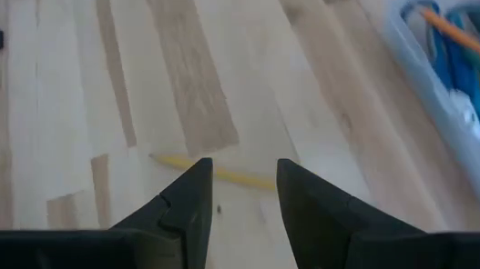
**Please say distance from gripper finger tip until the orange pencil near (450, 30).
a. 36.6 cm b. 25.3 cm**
b

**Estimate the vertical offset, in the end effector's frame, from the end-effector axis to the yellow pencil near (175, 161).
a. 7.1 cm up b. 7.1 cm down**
b

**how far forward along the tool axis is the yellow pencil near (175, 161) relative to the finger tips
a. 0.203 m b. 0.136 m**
b

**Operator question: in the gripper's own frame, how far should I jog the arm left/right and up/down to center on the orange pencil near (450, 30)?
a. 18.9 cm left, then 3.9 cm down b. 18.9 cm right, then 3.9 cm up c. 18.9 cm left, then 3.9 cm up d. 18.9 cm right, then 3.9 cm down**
b

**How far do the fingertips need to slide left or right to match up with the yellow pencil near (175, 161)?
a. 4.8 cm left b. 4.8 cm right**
a

